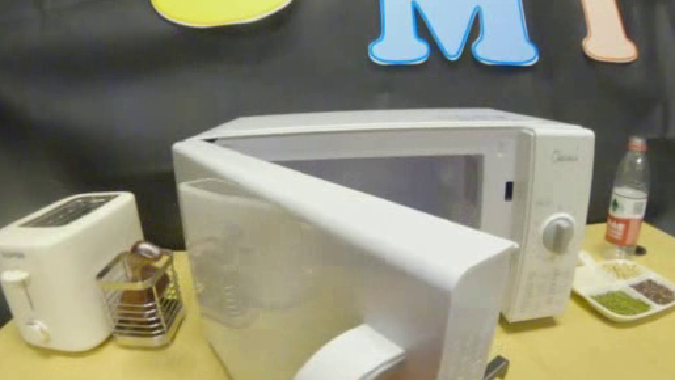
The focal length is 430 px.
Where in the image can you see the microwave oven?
[431,180]

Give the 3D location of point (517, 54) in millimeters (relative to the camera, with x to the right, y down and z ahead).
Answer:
(377, -319, 776)

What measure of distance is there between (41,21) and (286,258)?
2.704 feet

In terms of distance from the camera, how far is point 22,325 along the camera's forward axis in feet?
1.288

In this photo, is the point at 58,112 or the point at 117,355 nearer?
the point at 117,355

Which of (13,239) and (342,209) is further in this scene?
(13,239)

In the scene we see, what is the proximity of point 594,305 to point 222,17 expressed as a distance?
800mm

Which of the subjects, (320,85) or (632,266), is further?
(320,85)

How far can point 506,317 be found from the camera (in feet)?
1.512

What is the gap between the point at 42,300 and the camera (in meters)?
0.384

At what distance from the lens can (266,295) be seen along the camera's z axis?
208 mm

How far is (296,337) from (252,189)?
8.4 cm

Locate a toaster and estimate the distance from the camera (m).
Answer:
[59,267], 0.388 m

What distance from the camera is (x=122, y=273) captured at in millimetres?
467

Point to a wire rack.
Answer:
(142, 298)

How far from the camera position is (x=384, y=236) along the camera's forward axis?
128 mm

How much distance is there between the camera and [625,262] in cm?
57.7

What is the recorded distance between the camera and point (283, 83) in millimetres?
735

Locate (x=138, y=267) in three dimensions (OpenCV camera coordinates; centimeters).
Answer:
(-23.5, 10.4, 44.8)

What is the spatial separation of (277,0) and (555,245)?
64.1 cm
